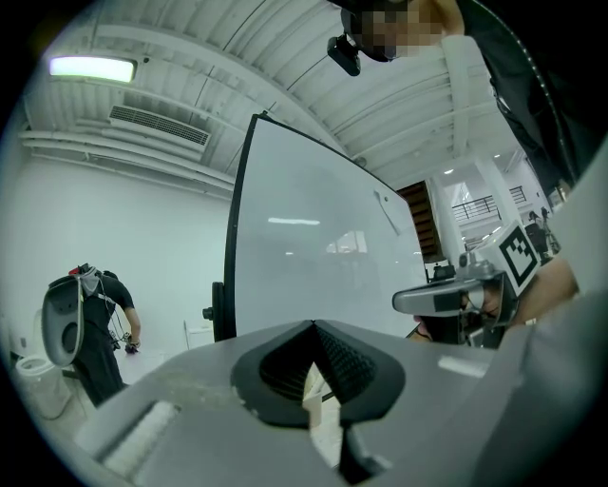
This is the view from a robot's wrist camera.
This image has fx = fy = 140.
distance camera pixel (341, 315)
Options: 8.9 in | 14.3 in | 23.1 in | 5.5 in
14.3 in
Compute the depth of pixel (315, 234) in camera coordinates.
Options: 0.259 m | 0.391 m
0.391 m
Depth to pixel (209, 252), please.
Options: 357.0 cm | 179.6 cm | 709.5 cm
179.6 cm
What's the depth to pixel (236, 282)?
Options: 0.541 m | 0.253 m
0.253 m
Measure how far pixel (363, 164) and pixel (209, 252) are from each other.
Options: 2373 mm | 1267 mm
2373 mm
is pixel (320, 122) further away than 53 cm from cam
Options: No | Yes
Yes
